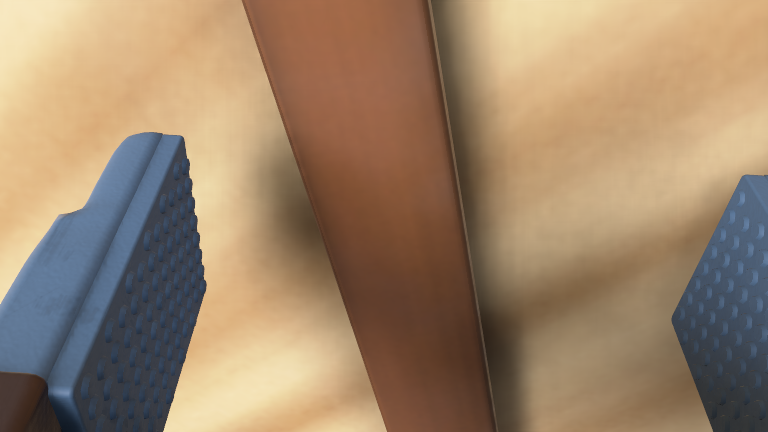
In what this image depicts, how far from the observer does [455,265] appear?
15.0 cm

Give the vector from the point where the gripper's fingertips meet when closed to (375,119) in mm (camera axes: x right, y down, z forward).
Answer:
(-14, -21, -4)

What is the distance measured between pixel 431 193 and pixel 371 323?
0.041 meters

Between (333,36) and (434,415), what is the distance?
0.362 feet

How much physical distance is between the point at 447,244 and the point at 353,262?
2.1 cm

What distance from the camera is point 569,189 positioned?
153mm

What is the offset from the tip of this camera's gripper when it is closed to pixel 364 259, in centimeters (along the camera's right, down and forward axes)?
(-1.7, 0.6, 1.9)

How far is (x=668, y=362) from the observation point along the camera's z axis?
0.627 ft

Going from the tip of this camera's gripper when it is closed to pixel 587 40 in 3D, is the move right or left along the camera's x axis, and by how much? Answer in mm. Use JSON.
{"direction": "right", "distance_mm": 25}

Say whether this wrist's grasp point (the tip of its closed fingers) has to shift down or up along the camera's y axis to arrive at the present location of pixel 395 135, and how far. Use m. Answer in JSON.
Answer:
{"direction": "up", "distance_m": 0.018}

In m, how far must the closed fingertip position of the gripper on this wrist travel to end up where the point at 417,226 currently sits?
0.014

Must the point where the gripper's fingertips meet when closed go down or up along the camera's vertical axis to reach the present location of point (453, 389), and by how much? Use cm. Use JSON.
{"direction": "down", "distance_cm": 4.1}

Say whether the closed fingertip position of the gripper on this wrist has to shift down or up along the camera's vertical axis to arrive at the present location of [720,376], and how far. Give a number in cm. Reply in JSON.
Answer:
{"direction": "down", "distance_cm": 2.4}

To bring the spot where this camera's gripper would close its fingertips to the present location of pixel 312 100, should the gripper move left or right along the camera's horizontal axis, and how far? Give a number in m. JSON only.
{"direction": "left", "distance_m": 0.025}

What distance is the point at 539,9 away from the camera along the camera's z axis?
12.7cm

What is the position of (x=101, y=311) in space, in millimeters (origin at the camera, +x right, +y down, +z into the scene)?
(-35, 12, 87)

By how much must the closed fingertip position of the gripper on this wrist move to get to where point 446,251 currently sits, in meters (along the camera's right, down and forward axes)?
(0.000, 0.004, 0.016)

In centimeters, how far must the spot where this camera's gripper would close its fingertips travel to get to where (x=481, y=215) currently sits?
3.0

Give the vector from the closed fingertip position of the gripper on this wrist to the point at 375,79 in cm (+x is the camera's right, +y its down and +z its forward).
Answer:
(-1.4, -2.7, -0.9)

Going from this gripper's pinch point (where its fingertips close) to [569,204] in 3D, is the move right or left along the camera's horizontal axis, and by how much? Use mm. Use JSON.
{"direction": "right", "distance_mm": 29}
